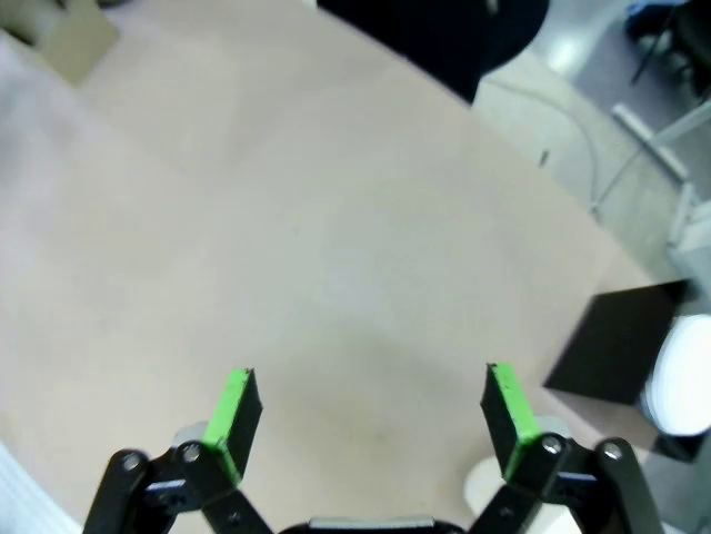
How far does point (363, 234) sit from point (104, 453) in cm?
32.8

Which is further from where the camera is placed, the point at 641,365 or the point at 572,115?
the point at 572,115

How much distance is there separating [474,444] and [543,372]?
0.319ft

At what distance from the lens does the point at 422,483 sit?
1.111ft

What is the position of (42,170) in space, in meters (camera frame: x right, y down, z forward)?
(-0.338, -0.112, 0.336)

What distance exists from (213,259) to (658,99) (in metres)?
2.298

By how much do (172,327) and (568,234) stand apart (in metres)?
0.395

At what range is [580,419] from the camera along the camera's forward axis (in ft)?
1.182

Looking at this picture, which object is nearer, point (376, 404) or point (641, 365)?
point (641, 365)

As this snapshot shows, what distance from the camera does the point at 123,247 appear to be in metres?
0.337

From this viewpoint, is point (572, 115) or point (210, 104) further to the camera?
point (572, 115)

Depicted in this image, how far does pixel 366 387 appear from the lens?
345 mm

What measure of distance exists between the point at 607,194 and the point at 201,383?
1.718m

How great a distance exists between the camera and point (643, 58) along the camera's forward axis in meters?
1.596

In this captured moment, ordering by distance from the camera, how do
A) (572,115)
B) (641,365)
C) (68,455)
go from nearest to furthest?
(641,365), (68,455), (572,115)

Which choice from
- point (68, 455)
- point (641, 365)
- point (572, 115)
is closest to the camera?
point (641, 365)

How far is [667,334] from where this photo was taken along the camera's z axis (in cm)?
24.1

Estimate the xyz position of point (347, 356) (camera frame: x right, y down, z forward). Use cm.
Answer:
(-0.7, 7.1, 34.6)

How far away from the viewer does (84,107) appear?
1.140ft

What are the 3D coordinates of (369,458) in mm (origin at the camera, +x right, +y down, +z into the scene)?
(13, 164, 337)

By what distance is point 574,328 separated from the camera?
0.369 meters

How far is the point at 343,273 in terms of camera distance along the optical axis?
35.4 centimetres

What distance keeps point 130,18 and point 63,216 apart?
0.252 metres
